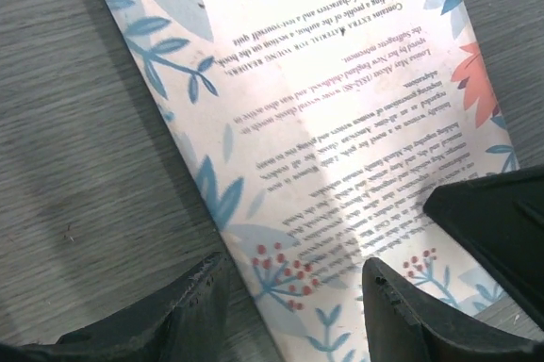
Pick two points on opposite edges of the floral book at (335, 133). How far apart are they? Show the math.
Actual size ≈ 12.5 cm
Edge pixels: (205, 198), (482, 61)
Size in pixels = sqrt((482 - 205)^2 + (198 - 61)^2) = 309 px
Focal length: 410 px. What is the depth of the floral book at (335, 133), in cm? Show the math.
Depth = focal length * actual size / size in pixels = 410 * 12.5 / 309 = 16.6 cm
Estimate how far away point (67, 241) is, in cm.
15.1
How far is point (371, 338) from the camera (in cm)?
12.4
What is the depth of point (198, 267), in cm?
12.4
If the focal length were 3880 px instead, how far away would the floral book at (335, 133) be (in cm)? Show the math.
Depth = focal length * actual size / size in pixels = 3880 * 12.5 / 309 = 157.0 cm
